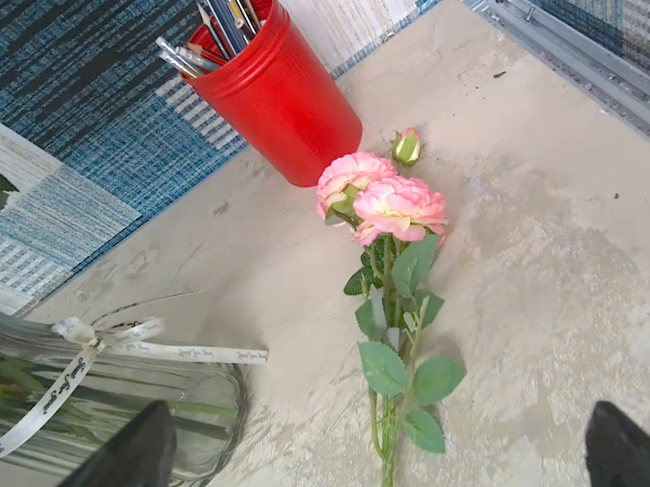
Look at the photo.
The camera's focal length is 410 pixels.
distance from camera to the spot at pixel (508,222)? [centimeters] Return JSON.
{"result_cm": 30.6}
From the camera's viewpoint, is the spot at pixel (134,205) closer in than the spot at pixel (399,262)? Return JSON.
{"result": false}
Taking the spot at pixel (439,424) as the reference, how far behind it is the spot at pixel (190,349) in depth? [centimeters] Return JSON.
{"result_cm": 5.9}
